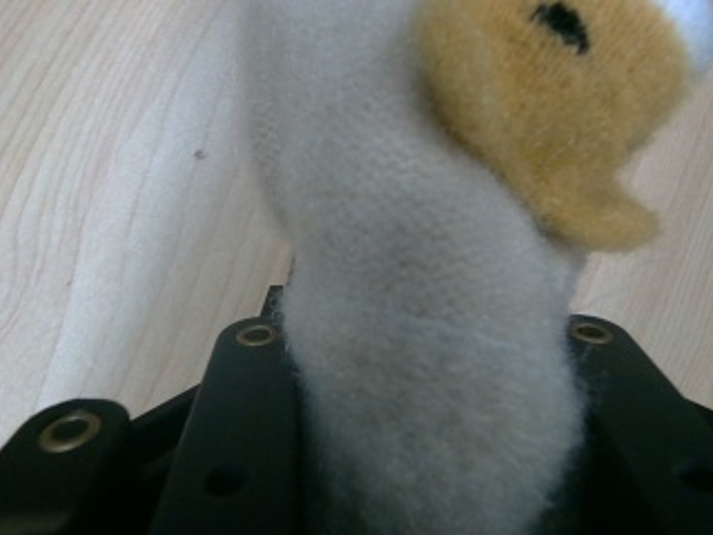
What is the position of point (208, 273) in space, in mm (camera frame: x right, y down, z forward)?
(-51, 2, 168)

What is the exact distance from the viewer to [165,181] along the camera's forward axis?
6.72 inches

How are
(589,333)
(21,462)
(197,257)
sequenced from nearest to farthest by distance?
(21,462)
(589,333)
(197,257)

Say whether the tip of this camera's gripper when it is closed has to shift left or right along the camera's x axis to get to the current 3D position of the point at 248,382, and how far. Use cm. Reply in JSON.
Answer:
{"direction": "left", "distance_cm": 2.7}

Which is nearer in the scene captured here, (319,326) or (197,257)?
(319,326)

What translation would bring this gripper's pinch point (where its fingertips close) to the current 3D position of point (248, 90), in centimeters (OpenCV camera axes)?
(-5.2, -7.2, 6.6)

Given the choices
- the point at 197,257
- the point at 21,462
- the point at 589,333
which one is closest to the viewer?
the point at 21,462

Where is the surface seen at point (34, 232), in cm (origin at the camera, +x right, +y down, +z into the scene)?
(-10.9, -1.2, 16.4)

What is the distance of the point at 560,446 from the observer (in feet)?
0.20

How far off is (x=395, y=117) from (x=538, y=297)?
0.107 feet

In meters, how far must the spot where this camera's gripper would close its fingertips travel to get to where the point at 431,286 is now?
0.05

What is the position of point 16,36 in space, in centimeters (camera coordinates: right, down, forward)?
(-12.2, -8.3, 17.2)

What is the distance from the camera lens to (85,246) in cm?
16.5

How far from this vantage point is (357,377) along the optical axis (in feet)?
0.22

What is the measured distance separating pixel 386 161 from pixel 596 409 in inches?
1.70

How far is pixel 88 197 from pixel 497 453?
0.527ft

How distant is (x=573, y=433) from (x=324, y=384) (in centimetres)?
3.4

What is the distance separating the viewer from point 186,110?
17.5 cm

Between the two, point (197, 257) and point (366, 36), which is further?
point (197, 257)

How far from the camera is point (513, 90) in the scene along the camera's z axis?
6.8 centimetres

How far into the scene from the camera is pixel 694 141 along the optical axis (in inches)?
7.76

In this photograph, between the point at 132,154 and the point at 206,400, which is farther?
the point at 132,154

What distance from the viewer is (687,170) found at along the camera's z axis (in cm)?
19.5

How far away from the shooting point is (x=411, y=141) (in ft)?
0.22

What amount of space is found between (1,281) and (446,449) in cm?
16.4

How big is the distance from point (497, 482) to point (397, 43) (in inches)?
2.39

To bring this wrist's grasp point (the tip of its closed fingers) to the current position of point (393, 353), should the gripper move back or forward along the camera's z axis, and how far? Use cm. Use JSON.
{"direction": "back", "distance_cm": 4.7}
